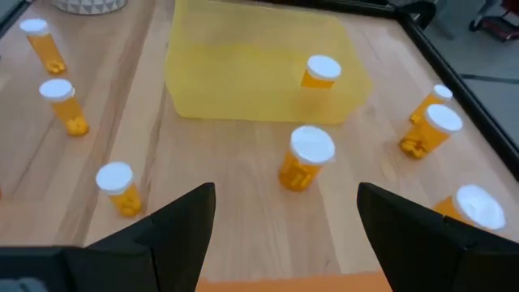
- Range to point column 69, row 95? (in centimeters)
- It's 25.2 centimeters away.
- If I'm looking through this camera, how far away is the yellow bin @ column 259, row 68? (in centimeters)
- Estimated at 41.7 centimeters.
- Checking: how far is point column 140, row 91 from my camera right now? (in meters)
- Roughly 0.348 meters.
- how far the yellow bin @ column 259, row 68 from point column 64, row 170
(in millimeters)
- It comes to 291 millimeters.
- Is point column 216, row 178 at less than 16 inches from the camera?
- Yes
